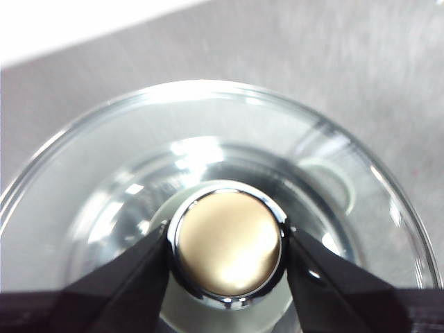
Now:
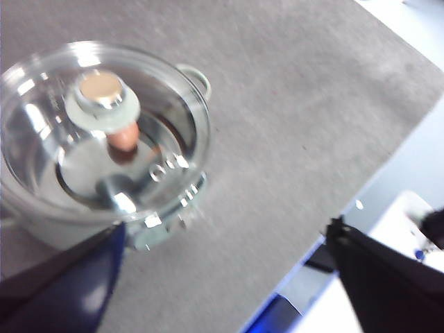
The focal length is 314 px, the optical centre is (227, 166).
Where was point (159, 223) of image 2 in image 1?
out of view
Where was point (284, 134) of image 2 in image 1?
[434, 238]
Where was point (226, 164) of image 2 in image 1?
hidden
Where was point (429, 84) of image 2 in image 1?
out of view
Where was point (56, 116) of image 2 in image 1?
hidden
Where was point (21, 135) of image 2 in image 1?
hidden
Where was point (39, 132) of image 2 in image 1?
hidden
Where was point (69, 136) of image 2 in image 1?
hidden
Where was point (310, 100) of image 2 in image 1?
out of view
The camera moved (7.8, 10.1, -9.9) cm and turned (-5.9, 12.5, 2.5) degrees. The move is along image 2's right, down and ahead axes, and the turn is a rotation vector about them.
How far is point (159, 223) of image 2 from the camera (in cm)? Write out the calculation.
Match in image 1: out of view, so can't triangulate
Depth: about 34.3 cm
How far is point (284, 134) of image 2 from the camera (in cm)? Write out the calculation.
Match in image 1: (434, 238)
Lens distortion: small
With the camera's turn undone = (434, 238) rotated by (5.9, -12.5, -2.5) degrees = (346, 192)
Disparity in x = 346 - 284 = 62 px
Pixels from centre = 346 - 227 = 119 px
Depth = (focal length * move right - pixels from centre * move ahead) / disparity = (314 * 7.8 - 119 * (-9.9)) / 62 = (2449.2 - (-1178.1)) / 62 = 3627.3 / 62 = 58.5 cm
